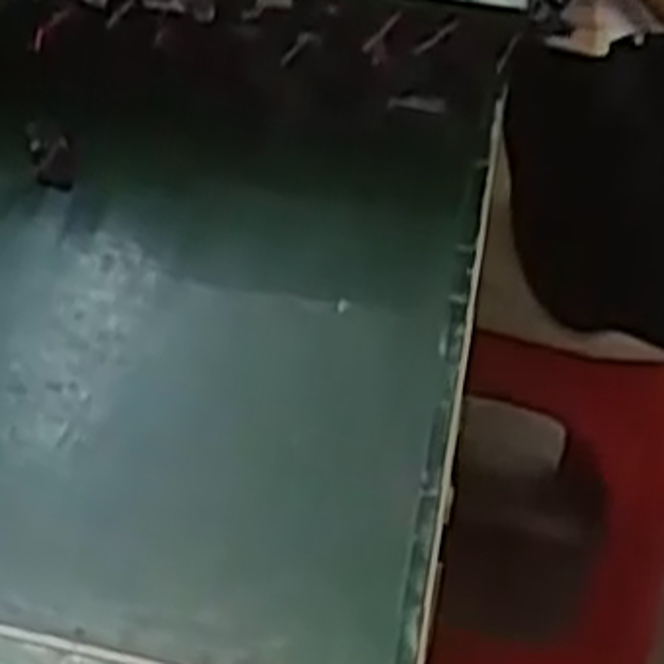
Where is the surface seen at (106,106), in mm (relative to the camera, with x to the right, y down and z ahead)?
(-78, -77, 507)

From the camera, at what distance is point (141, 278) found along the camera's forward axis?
0.455m

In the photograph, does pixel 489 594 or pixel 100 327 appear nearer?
pixel 100 327

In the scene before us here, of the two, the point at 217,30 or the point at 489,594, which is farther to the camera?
the point at 489,594

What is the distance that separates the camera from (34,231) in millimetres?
468

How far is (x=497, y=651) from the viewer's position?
1.146 meters

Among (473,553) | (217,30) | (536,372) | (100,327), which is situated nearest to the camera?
(100,327)

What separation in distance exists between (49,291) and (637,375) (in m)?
0.594

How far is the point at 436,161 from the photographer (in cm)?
52.4

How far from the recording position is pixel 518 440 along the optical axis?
4.834 ft

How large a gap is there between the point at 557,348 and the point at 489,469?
0.565 meters

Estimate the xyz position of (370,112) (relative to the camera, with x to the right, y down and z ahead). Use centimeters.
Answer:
(1.3, -7.5, 51.3)

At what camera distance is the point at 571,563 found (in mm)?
1478

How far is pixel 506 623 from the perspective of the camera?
1483 mm

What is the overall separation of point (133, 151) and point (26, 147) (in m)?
0.037

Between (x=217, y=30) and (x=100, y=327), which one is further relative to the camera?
(x=217, y=30)

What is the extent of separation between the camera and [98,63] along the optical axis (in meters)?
0.498

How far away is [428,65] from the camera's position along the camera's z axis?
1.626ft

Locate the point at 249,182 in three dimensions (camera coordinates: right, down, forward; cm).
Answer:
(-2.9, -5.1, 51.2)

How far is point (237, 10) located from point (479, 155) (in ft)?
0.328

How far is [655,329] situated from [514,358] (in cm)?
9.6

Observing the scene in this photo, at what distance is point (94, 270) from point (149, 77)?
0.263 ft

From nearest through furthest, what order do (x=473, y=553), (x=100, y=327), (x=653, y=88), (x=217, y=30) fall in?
(x=100, y=327), (x=217, y=30), (x=653, y=88), (x=473, y=553)
